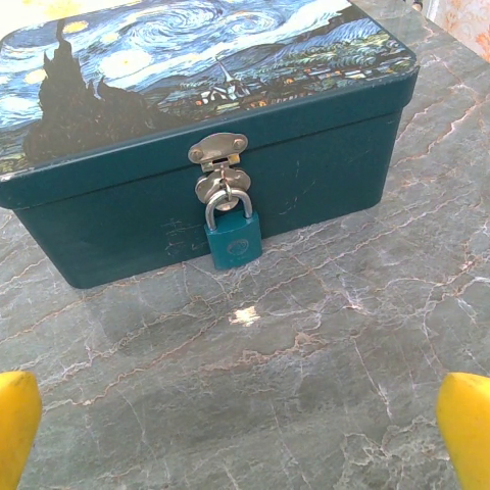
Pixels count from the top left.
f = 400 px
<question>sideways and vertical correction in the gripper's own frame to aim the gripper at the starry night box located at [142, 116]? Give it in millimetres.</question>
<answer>The gripper should go 36 mm to the left and 49 mm up.</answer>
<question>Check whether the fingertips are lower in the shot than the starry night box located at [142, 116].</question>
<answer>Yes.</answer>
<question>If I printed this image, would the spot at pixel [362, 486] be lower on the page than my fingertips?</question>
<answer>Yes.</answer>
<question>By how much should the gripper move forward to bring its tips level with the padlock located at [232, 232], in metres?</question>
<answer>Approximately 0.092 m.</answer>
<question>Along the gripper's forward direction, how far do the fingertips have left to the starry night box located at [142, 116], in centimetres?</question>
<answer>Approximately 8.6 cm.</answer>
